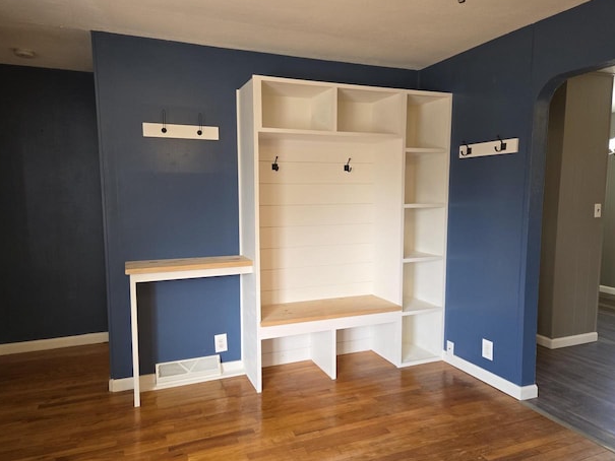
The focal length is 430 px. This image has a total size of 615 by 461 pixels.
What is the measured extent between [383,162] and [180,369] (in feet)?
7.26

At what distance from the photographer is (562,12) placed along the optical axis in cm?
252

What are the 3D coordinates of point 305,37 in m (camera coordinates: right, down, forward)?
(-0.01, -1.30, 2.91)

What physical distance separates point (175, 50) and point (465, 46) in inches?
81.1

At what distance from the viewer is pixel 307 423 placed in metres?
2.59

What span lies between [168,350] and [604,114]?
4.20m

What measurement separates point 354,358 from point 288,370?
0.59 meters

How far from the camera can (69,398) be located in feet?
9.41

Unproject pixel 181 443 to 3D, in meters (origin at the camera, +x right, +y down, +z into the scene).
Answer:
(-0.70, 1.18, 2.38)

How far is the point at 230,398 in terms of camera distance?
289 cm

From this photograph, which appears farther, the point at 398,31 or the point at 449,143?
the point at 449,143

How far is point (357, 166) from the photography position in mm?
3550

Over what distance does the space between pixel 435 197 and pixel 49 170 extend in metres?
3.28

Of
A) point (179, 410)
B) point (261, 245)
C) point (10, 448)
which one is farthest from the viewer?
point (261, 245)

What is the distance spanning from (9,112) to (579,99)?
4.80 metres

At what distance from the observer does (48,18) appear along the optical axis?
2589 mm

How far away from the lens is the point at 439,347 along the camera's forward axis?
11.7 feet

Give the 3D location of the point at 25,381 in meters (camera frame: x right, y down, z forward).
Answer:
(-2.05, 1.10, 3.12)

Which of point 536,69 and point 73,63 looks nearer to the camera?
point 536,69

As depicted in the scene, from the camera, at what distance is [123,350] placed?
3009 millimetres

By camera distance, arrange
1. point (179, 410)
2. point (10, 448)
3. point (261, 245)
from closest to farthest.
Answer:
point (10, 448) → point (179, 410) → point (261, 245)

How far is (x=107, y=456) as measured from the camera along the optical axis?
225cm

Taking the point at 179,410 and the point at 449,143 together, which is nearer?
the point at 179,410
